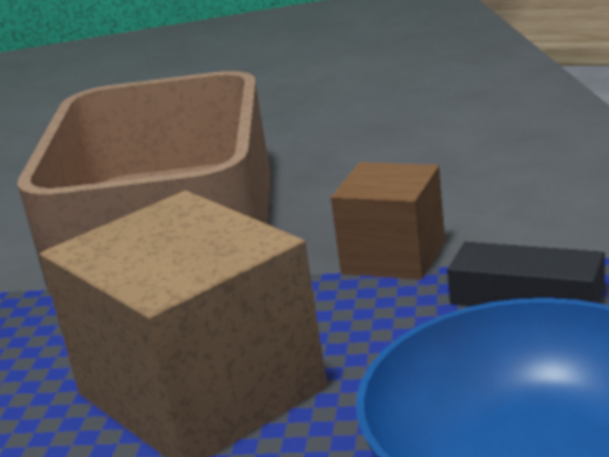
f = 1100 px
Question: Give me the depth of the box at pixel x=524, y=273. Use cm.
Answer: approx. 51.2 centimeters

Question: Would you say the bowl at pixel x=540, y=412 or the block at pixel x=388, y=220 is farther from the camera?
Answer: the block

Question: So how far away from us is the point at x=188, y=15 in this picture in cm?
Answer: approx. 109.0 centimeters

Question: Range to the point at x=92, y=376 in cm?
Answer: approx. 48.5 centimeters

Question: Along the camera's viewing axis, how much farther is the point at x=245, y=120 than the point at x=469, y=330 in cm?
Answer: approx. 16.1 centimeters

Question: Can you see whether the point at x=255, y=187 or the point at x=170, y=205 is farther from the camera?
Answer: the point at x=255, y=187

Question: depth of the point at x=226, y=189
Use cm.
Answer: approx. 56.9 centimeters

